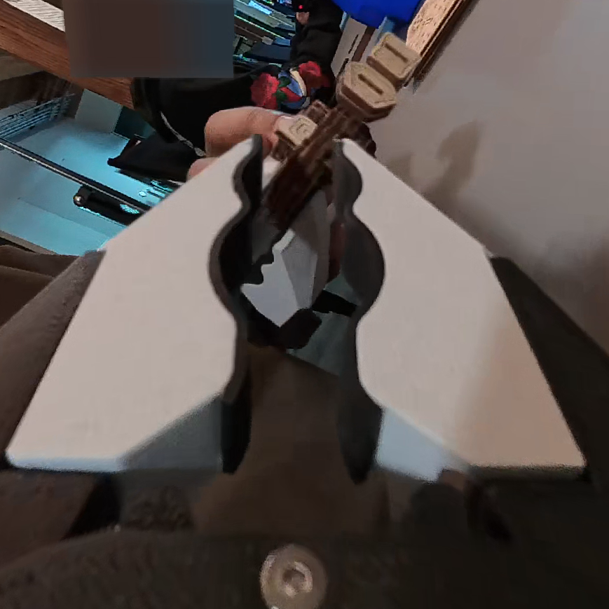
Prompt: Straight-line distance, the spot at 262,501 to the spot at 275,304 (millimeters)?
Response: 99

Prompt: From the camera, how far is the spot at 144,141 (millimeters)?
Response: 1379

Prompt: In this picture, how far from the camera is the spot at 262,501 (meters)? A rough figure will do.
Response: 0.28

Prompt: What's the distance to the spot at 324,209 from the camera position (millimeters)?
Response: 174

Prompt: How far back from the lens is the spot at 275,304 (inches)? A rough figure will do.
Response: 9

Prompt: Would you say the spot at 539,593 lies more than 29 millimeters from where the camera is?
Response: Yes.

